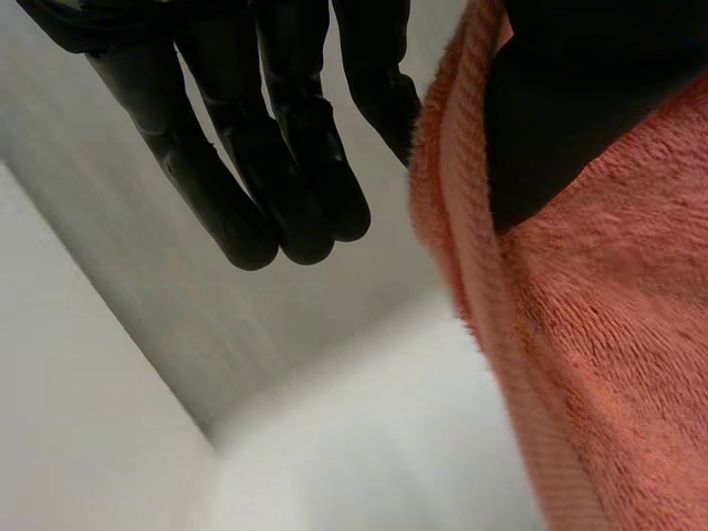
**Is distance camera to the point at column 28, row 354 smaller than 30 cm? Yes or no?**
no

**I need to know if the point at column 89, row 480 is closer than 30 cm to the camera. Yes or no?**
no

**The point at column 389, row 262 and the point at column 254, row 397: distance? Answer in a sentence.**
The Euclidean distance from the point at column 389, row 262 to the point at column 254, row 397 measures 27 cm.

